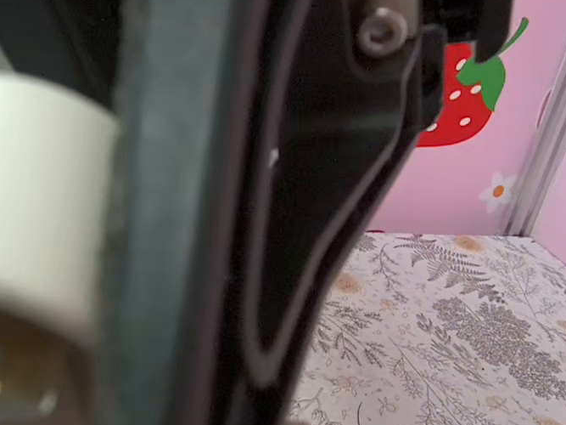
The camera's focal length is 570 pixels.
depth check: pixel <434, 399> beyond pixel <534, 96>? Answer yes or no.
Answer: No.
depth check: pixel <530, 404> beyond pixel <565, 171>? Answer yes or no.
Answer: No.
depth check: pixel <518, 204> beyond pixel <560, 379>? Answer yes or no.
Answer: Yes.
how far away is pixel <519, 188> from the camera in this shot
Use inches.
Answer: Approx. 33.9 inches.
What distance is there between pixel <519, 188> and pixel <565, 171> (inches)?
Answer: Approx. 2.6 inches.
